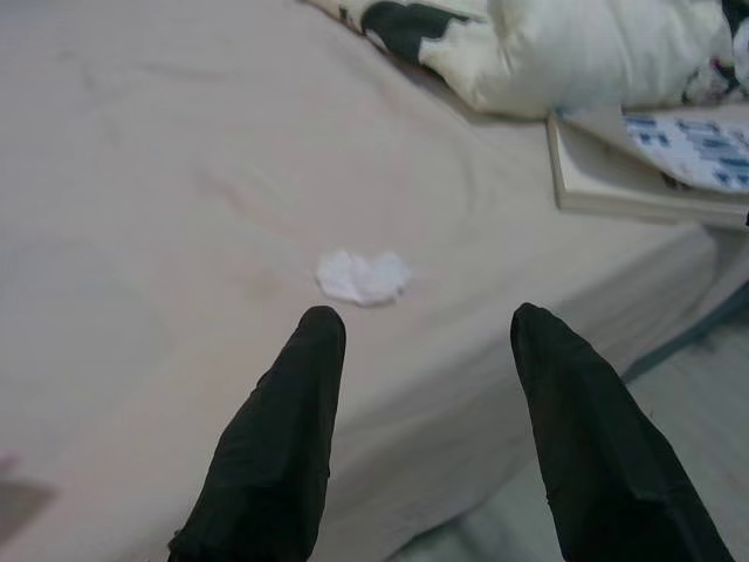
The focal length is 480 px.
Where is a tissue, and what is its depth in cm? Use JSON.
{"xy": [364, 274], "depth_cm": 37.1}
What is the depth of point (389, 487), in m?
0.37
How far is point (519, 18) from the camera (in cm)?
46.4
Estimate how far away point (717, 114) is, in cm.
52.2
